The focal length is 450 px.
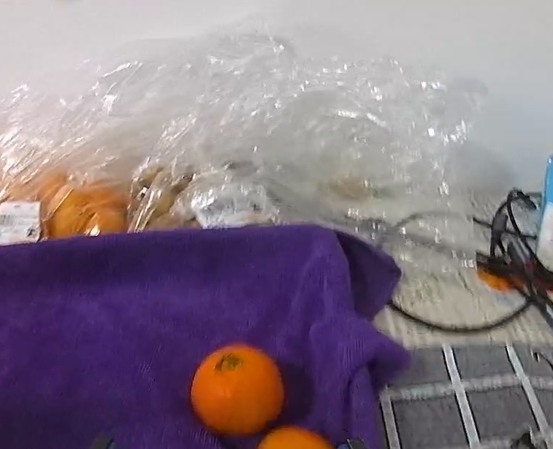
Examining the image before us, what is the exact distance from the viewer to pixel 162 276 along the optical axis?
284 millimetres

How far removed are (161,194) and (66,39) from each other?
0.19 metres

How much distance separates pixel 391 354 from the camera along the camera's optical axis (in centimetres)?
20.0

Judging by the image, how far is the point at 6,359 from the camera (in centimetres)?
23.0

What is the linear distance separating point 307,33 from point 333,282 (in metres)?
0.24

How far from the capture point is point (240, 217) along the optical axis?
1.025 ft

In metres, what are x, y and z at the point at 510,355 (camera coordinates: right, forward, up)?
(0.143, 0.236, -0.070)

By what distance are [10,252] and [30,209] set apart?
0.06 m

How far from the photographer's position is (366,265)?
0.955 ft

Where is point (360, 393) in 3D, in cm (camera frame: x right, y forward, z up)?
(3.8, 18.2, -7.1)

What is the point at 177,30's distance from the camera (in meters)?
0.37

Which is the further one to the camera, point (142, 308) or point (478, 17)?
point (478, 17)

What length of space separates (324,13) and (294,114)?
0.11m

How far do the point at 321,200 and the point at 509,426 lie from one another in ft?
0.69

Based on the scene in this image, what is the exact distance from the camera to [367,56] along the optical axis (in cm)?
38.8

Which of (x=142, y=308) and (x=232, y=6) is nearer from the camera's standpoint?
(x=142, y=308)

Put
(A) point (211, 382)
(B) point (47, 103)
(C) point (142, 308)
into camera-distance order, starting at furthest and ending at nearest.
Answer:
(B) point (47, 103), (C) point (142, 308), (A) point (211, 382)

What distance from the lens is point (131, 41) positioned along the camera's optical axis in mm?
373

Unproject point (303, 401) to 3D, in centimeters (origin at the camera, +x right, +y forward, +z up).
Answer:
(1.4, 21.0, -8.7)

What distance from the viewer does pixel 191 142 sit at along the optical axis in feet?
1.18

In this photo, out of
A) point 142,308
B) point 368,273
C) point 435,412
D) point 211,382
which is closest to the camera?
point 211,382

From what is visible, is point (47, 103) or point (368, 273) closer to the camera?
point (368, 273)
